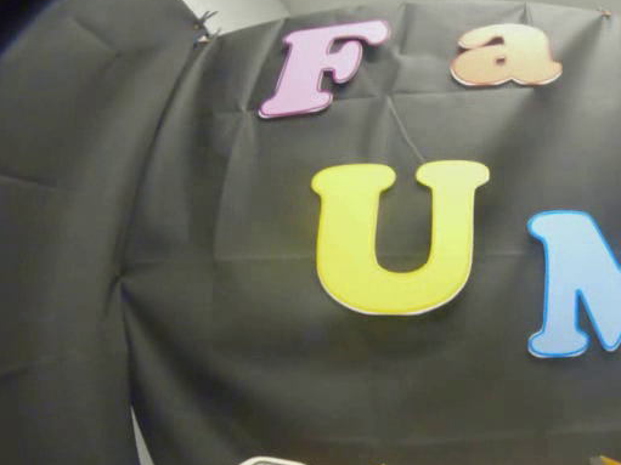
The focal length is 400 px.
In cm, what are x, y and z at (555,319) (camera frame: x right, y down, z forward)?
(43.8, 17.7, 58.0)

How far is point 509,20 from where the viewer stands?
85.8 centimetres

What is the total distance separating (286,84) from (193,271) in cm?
58.2

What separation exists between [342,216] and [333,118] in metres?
0.290

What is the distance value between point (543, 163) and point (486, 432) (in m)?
0.632

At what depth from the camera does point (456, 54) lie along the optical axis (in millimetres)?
857

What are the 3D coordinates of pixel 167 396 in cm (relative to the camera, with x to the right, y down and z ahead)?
(-40.0, 41.0, 85.0)

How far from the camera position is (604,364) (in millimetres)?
514

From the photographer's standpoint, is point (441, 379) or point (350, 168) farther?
point (350, 168)

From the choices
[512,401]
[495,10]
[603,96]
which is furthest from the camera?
[495,10]

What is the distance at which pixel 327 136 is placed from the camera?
882 mm

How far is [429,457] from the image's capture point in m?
0.616

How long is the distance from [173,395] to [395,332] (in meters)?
0.589

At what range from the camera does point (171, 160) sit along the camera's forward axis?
1.006m

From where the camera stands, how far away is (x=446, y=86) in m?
0.825

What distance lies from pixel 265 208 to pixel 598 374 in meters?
0.792

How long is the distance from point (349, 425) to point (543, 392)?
396 millimetres

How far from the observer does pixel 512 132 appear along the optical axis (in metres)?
0.721

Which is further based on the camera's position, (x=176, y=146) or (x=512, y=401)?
(x=176, y=146)

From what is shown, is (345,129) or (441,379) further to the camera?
(345,129)

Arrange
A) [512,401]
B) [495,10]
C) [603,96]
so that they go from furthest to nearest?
[495,10], [603,96], [512,401]

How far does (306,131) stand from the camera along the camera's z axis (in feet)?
2.977

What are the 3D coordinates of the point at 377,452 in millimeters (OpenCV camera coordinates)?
(96, 493, 660)
